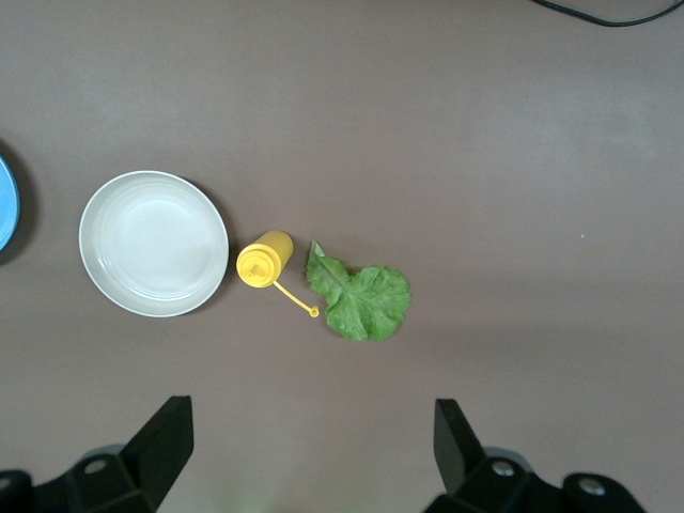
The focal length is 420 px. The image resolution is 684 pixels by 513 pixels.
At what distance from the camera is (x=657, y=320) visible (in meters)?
0.603

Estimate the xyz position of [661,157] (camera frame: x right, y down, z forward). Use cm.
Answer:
(43.0, -13.7, 55.6)

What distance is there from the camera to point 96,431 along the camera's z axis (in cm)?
62.4

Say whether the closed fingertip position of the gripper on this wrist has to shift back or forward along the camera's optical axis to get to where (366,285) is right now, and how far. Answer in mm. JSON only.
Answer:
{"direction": "forward", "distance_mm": 404}

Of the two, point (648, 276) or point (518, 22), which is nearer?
point (518, 22)

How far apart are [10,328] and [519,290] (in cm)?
73.5

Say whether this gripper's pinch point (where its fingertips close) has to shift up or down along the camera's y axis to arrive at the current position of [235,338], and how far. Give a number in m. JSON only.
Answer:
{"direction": "down", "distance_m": 0.056}

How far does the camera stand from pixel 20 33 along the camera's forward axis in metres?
0.513

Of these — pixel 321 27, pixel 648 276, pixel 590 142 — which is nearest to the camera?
pixel 321 27

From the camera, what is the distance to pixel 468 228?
572 millimetres

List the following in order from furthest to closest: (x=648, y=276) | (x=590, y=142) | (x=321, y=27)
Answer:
(x=648, y=276) > (x=590, y=142) > (x=321, y=27)

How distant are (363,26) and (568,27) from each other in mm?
260

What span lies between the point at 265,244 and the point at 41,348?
1.353 ft

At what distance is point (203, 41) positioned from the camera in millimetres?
518

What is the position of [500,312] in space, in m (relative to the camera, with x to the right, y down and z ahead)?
(0.226, 0.079, 0.597)

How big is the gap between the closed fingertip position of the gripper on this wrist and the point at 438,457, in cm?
5.0

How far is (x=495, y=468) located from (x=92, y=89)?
62.0cm

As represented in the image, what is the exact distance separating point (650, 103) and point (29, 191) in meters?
0.838

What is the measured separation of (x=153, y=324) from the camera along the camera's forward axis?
59.2cm

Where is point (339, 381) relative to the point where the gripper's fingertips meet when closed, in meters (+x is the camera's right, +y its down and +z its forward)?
(0.003, 0.123, 0.450)

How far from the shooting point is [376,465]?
64.3 centimetres

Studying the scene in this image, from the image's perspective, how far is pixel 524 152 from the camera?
21.74 inches

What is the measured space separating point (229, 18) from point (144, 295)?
38.1 centimetres

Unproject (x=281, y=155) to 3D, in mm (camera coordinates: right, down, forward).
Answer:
(-83, -136, 548)

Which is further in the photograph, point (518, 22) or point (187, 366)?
point (187, 366)

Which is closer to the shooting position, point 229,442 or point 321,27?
point 321,27

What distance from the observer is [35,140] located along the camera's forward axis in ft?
1.769
